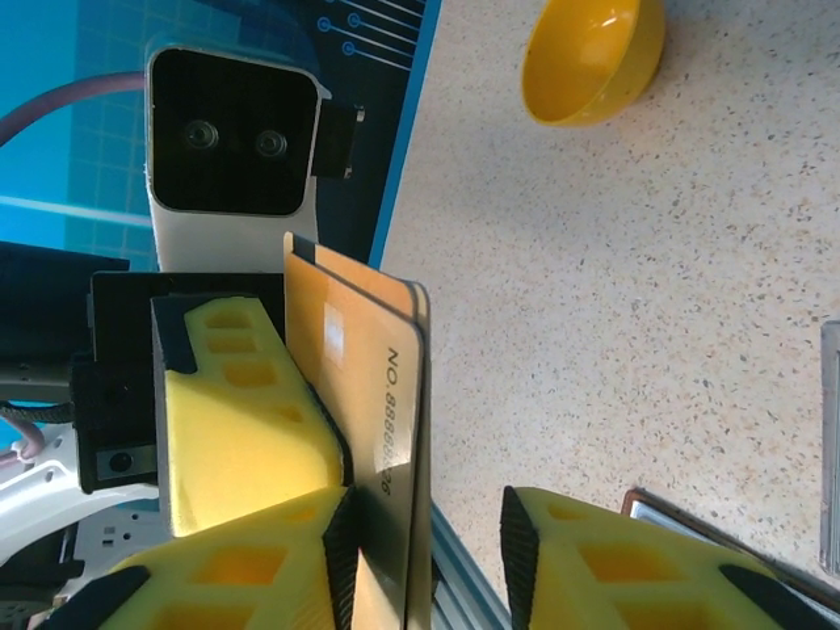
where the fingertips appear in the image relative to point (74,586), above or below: above
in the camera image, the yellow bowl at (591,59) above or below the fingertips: above
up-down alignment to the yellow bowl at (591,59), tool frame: up 0.078m
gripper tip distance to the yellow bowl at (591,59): 0.395m
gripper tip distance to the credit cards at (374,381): 0.031m
